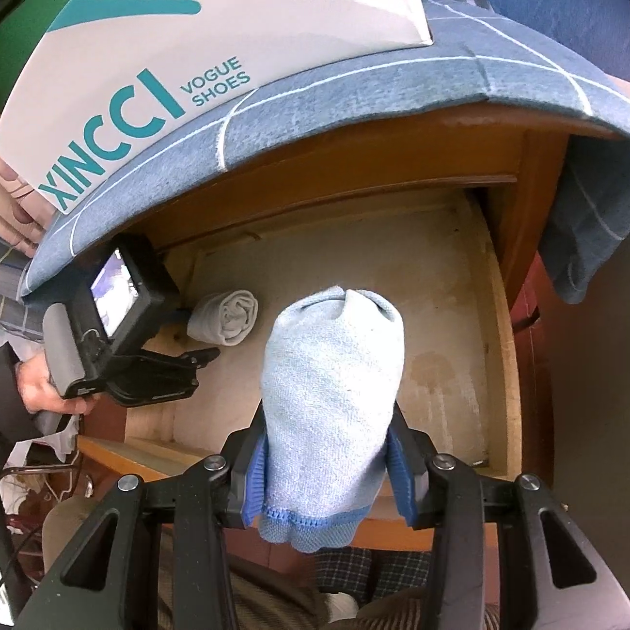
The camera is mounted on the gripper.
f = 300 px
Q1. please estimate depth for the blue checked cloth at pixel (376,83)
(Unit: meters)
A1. ~0.066 m

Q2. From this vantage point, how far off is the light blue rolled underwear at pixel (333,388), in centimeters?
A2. ~8.5 cm

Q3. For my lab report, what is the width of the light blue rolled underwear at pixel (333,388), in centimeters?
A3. ~3.9 cm

